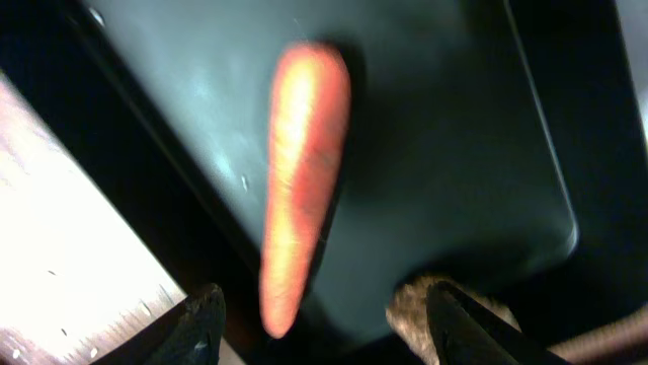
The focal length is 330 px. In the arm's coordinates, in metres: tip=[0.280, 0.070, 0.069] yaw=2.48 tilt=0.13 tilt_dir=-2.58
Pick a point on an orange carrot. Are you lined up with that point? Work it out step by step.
Orange carrot: at (302, 207)
Where the gripper would land: (319, 222)
Offset right in the picture: about -0.008 m
Offset up in the picture: about 0.008 m
Picture right, in the arm's axes = (cos(yaw), sin(yaw)) = (cos(2.48), sin(2.48)) = (-0.789, 0.614)
Picture up, in the arm's axes = (-sin(yaw), cos(yaw)) = (-0.614, -0.789)
Move = offset right * picture right + offset up * picture up = -0.008 * (-0.789, 0.614) + 0.008 * (-0.614, -0.789) = (0.001, -0.011) m
New position = tip + move = (0.280, 0.070) + (0.001, -0.011) = (0.281, 0.059) m
Distance to move = sqrt(0.001^2 + (-0.011)^2) = 0.011 m
Lined up (within 0.02 m)? 0.011 < 0.02, so yes
